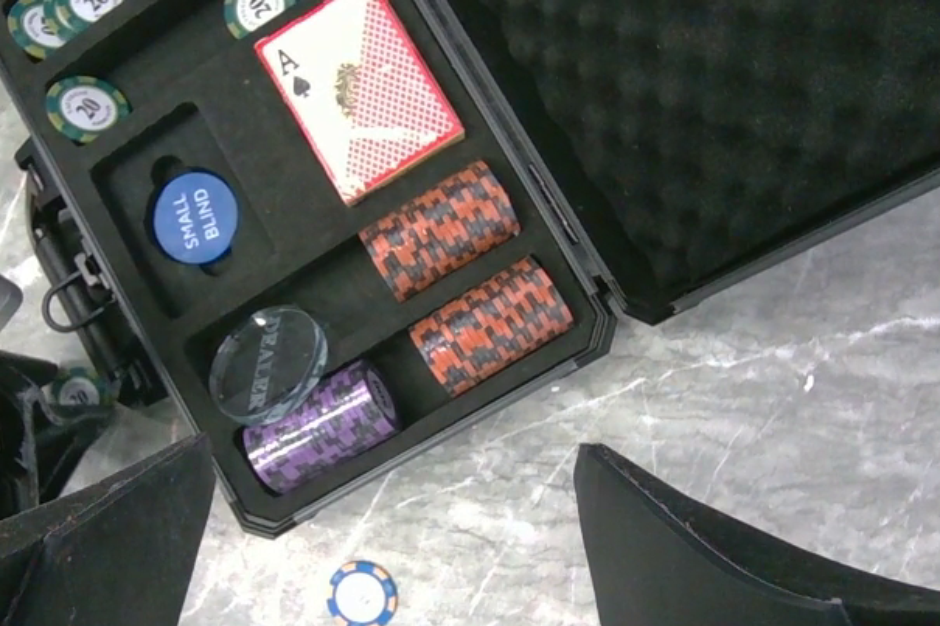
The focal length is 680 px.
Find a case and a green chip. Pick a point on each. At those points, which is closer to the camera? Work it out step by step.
Case: at (698, 132), depth: about 26.5 cm
Green chip: at (86, 101), depth: about 35.3 cm
Compare the depths: 26.5 < 35.3
Closer: case
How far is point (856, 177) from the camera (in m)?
0.221
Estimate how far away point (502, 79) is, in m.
0.311
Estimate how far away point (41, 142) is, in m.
0.345
